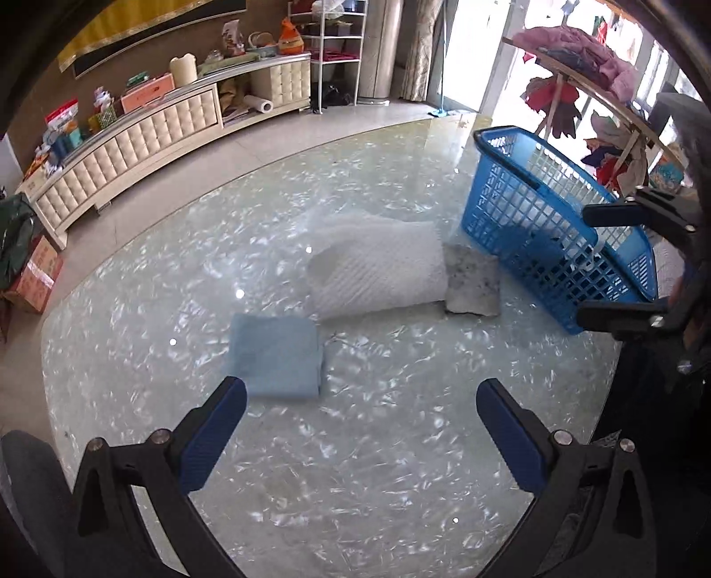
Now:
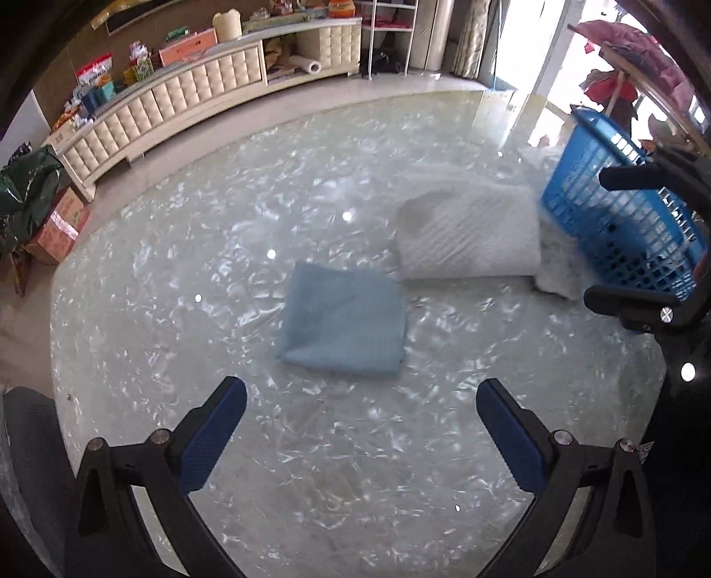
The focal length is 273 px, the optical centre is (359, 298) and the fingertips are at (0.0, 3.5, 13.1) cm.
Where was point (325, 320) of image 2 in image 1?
[259, 358]
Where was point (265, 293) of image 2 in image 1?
[215, 340]
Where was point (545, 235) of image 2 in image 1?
[462, 259]
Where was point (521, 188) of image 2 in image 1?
[426, 223]
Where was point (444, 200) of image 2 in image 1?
[348, 248]
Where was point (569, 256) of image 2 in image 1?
[487, 275]
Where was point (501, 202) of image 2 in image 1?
[402, 240]
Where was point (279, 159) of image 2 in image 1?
[222, 220]
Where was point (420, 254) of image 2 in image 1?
[329, 298]
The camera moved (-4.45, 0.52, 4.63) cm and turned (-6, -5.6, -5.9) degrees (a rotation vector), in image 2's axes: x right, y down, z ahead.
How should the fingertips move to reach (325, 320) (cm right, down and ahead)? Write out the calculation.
Same point in image 1: (259, 358)
Lens distortion: too large to triangulate
Depth ≈ 19.2 cm
Right of the camera = (x − centre x) × depth ÷ focal length = (325 − 359) × 19.2 ÷ 273 = -2.4 cm
Down from the camera = (y − centre y) × depth ÷ focal length = (320 − 298) × 19.2 ÷ 273 = 1.5 cm
From the fingertips = (right, down, depth) − fingertips = (-2.4, 1.5, 19.2) − (0.0, 3.5, 13.1) = (-2.4, -2.0, 6.1) cm
If I closed now, would that point be between the fingertips? no
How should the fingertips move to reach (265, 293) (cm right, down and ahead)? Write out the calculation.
Same point in image 1: (215, 340)
Lens distortion: too large to triangulate
Depth ≈ 19.9 cm
Right of the camera ≈ -7.1 cm
Down from the camera ≈ -0.4 cm
From the fingertips = (right, down, depth) − fingertips = (-7.1, -0.4, 19.9) − (0.0, 3.5, 13.1) = (-7.1, -3.9, 6.8) cm
If I closed now, would that point be between the fingertips? no
